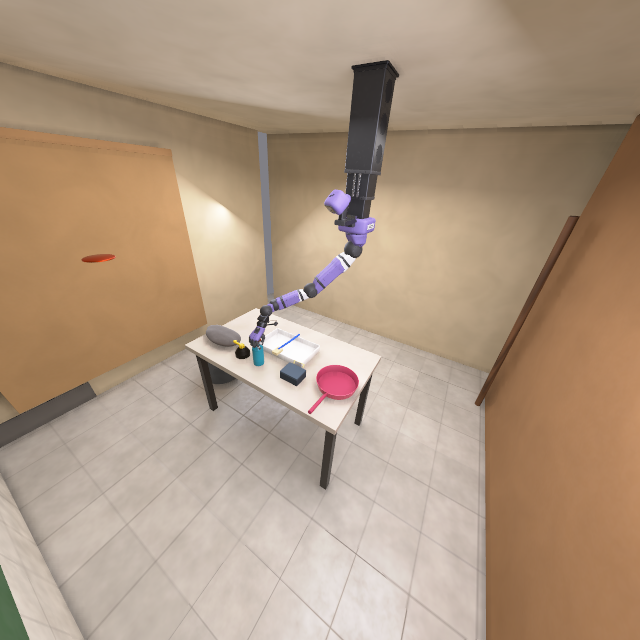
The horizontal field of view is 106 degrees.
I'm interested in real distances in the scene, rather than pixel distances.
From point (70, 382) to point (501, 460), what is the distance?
322.9 centimetres

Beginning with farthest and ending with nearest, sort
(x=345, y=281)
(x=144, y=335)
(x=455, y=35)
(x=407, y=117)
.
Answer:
(x=345, y=281) > (x=144, y=335) > (x=407, y=117) > (x=455, y=35)

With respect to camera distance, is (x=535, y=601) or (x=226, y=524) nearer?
(x=535, y=601)

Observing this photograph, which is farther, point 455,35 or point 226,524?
point 226,524

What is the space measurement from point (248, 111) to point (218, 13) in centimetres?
139.8

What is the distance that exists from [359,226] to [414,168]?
5.015 feet

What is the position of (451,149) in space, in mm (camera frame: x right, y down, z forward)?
(1169, -1516, 2120)

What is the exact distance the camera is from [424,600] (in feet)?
3.972

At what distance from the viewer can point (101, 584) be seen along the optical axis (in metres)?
1.194

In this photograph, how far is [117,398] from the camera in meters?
2.153

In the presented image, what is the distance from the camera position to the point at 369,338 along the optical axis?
3.218m

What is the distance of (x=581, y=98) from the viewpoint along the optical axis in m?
1.245

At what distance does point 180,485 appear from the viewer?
1588mm

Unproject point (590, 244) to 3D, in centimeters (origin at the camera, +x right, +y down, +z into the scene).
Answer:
(163.7, -45.7, 144.4)

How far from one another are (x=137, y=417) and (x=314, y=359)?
1.622 metres

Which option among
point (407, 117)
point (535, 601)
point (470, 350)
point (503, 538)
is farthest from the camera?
point (470, 350)

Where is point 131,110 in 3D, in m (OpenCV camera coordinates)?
(-1.407, -1.564, 1.780)

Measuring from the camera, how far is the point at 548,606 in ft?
2.793

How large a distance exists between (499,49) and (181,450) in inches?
108.07

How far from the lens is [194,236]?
8.154 ft

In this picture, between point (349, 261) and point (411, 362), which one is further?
point (411, 362)

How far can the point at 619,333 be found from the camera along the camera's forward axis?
97.3 centimetres

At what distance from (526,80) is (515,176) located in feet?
3.708
